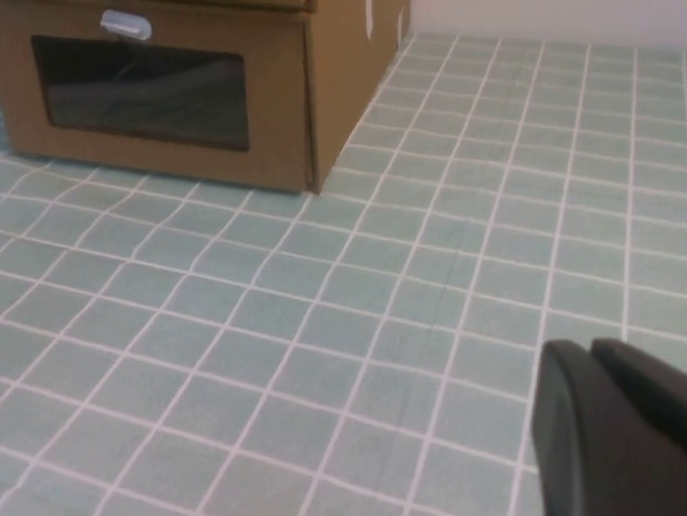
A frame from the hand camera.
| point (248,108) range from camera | 50 cm |
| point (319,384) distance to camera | 38 cm |
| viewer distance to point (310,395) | 38 cm |
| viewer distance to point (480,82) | 68 cm |
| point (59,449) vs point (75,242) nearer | point (59,449) |
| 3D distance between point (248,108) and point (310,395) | 24 cm |
